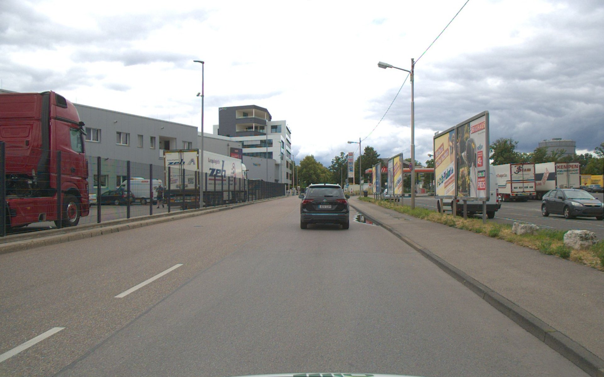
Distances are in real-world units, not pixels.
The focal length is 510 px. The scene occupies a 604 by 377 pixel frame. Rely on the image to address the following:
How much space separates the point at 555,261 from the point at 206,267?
640 cm

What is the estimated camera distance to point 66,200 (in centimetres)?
1463

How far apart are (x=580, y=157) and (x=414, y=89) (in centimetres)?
3283

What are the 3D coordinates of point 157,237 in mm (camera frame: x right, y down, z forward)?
(-4444, 1480, 15106)

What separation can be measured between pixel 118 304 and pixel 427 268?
569cm

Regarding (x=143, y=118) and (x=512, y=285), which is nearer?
(x=512, y=285)

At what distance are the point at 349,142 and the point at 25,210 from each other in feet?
198

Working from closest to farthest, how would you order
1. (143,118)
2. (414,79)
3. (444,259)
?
(444,259), (414,79), (143,118)

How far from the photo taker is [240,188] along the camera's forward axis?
145 feet

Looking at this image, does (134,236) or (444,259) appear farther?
(134,236)

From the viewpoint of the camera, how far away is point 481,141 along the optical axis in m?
16.8

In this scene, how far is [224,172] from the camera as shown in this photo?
1681 inches

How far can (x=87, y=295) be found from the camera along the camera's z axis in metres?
7.09

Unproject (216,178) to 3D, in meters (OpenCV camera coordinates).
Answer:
(-6.11, -0.43, 34.26)

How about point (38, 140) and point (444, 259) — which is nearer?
point (444, 259)

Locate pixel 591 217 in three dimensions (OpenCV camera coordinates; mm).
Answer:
(14041, 1533, 25076)

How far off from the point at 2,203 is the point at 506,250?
37.6 feet

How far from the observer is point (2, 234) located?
11.7m

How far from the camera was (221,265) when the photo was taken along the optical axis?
988 centimetres

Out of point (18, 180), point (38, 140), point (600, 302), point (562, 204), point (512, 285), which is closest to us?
point (600, 302)

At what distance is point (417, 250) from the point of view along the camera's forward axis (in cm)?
1228

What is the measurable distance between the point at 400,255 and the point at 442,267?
1.67 metres

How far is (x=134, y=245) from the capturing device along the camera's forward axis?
42.7 feet
